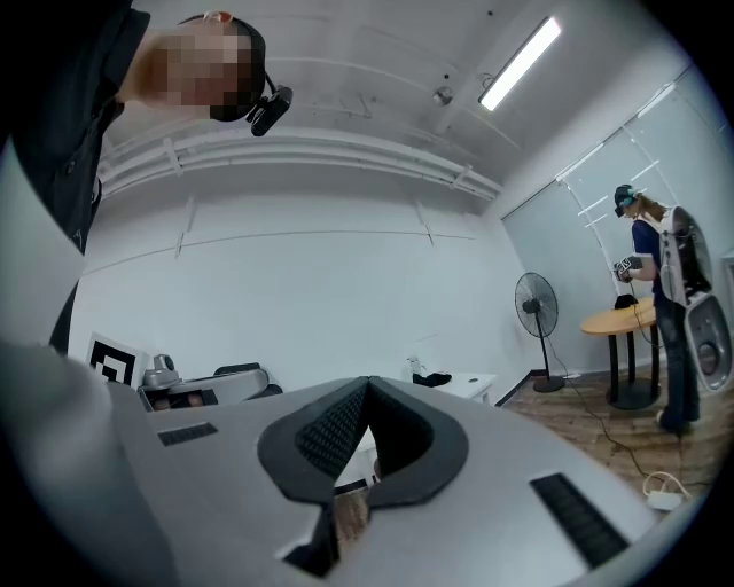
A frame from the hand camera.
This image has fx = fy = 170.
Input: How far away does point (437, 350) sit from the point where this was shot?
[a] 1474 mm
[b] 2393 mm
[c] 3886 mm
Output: a
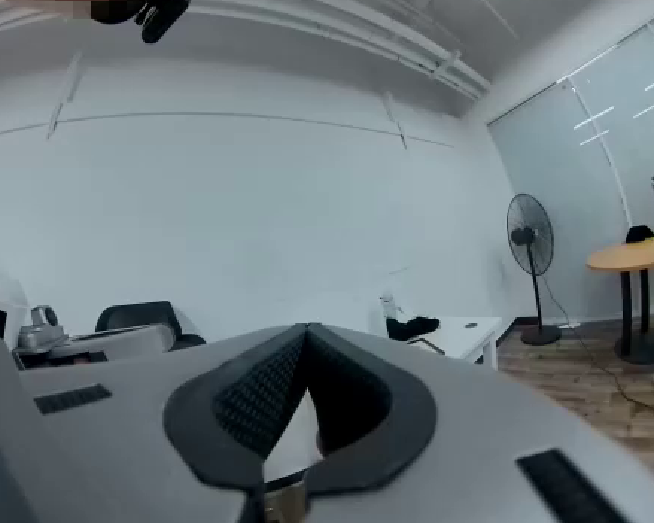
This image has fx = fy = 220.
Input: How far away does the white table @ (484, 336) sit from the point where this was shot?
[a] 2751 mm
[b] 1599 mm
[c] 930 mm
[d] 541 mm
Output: c
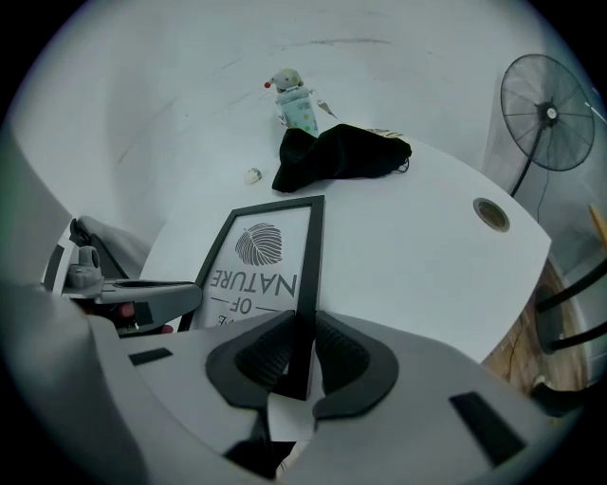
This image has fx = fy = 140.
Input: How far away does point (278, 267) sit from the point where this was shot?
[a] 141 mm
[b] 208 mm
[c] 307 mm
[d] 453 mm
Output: a
